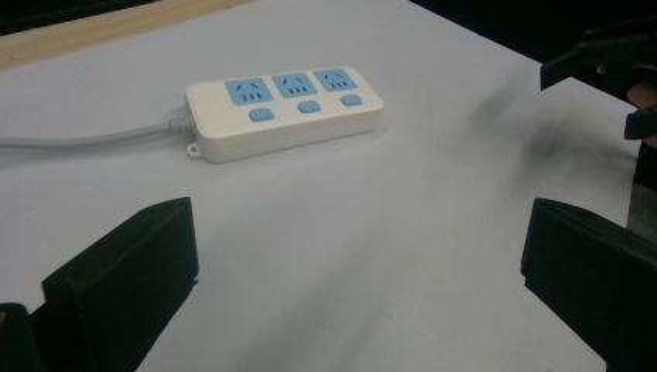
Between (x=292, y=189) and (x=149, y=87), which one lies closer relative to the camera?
(x=292, y=189)

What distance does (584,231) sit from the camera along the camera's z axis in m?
0.070

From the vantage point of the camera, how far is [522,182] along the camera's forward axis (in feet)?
1.051

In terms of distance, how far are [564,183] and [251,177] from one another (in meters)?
0.301

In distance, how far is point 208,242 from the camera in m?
0.225

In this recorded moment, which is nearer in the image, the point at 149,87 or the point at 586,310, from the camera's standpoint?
the point at 586,310

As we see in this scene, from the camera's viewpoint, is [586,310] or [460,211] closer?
[586,310]

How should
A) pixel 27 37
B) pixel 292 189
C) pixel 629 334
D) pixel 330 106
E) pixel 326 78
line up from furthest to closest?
pixel 27 37
pixel 326 78
pixel 330 106
pixel 292 189
pixel 629 334

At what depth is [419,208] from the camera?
0.277m

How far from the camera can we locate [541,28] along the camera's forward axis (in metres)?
0.541

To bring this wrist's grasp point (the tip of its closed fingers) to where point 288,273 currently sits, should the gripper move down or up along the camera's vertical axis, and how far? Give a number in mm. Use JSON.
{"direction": "down", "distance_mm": 50}

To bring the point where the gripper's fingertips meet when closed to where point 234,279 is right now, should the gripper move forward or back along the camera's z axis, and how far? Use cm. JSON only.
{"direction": "forward", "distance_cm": 9.9}

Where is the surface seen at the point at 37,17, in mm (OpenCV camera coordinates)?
(-1023, -593, 1178)

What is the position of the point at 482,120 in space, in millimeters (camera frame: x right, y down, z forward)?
(171, -74, 373)

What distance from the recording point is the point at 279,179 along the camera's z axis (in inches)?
10.63

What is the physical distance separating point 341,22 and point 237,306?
1.309 ft

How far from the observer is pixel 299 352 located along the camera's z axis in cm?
19.3

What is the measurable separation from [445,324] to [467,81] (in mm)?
314

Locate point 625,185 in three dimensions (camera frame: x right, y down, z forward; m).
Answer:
(0.307, -0.001, 0.345)

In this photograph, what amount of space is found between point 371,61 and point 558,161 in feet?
0.773

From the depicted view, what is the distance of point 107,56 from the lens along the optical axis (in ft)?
1.078

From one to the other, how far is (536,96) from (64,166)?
503 millimetres

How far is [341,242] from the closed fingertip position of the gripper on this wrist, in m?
0.134

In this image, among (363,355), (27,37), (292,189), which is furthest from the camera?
(27,37)

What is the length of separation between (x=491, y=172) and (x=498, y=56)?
0.816 feet

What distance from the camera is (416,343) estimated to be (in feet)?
0.683

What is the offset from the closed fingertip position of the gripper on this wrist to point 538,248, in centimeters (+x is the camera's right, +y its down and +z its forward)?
(4.1, 0.8, -3.3)
